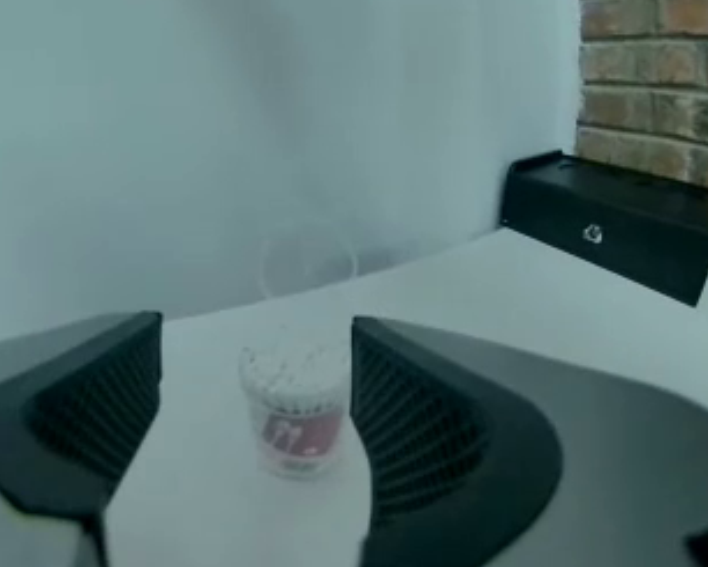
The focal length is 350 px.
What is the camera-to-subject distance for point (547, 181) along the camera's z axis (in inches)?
15.55

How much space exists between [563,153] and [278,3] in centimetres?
45.0

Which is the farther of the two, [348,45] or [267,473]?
[348,45]

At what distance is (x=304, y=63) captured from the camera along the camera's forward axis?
0.38 m

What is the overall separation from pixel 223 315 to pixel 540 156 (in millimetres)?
440

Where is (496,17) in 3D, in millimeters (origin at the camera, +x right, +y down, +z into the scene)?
(187, -286, 331)

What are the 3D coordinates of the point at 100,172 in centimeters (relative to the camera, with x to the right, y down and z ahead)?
(-29.4, -11.3, 32.6)

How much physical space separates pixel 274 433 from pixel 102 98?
0.38 meters

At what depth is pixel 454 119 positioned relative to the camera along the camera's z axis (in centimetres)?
40.3

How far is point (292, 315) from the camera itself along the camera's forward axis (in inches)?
12.28

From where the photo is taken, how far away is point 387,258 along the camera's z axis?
23.72 inches

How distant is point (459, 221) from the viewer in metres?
0.46

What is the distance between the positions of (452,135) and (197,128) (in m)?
0.32

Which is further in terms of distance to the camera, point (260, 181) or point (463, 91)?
point (260, 181)

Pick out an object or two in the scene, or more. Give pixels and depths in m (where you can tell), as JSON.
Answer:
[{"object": "faint clear ring", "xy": [308, 258]}, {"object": "cotton swab container", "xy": [299, 406], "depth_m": 0.163}]

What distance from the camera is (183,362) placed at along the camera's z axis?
25.3 centimetres

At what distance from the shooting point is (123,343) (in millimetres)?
72

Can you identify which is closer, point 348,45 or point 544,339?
point 544,339
